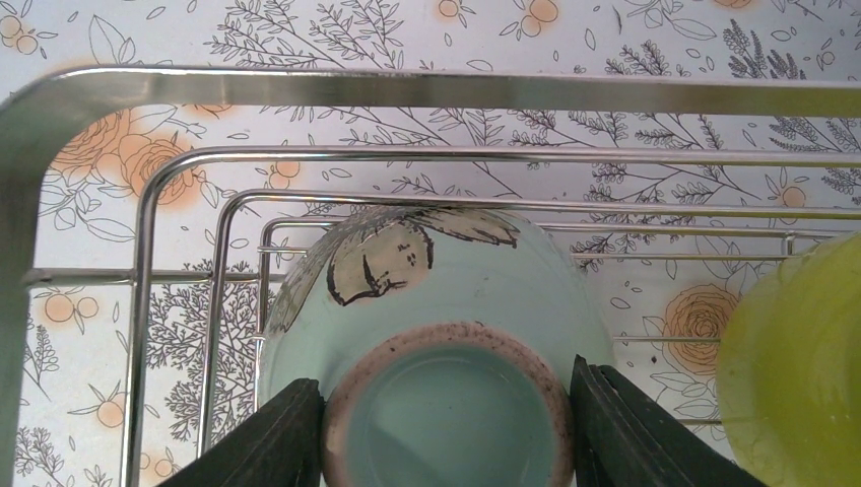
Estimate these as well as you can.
A crop window starts centred on the image; to bring it closer to the rack seen at (x=67, y=100), should it slide left or right?
Answer: Left.
To remove the part of the rack seen at (x=67, y=100) from the shot by discarding one half, left or right, which half goes?
Answer: Left.
